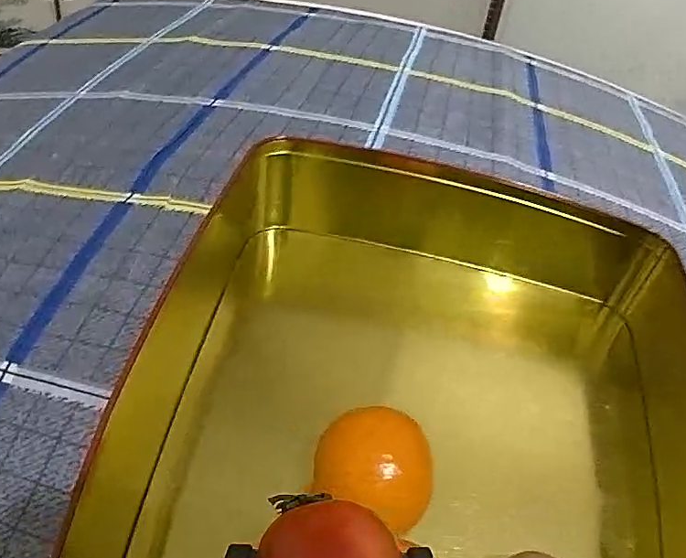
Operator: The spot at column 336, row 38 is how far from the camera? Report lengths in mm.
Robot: 441 millimetres
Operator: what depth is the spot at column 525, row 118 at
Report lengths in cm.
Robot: 37.7 centimetres
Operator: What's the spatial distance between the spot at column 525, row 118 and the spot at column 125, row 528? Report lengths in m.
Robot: 0.359 metres
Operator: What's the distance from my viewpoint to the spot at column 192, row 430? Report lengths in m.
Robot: 0.170 metres
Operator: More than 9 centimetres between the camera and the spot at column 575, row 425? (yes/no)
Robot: yes
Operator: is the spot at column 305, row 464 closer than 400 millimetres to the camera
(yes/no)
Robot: yes
